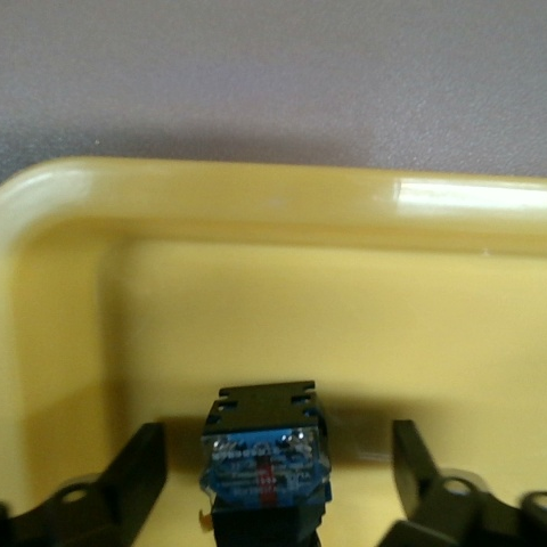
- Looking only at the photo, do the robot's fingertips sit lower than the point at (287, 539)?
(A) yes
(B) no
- B
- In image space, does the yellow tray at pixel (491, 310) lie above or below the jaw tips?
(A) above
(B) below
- A
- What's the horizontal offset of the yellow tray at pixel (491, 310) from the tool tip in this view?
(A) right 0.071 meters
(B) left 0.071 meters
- A
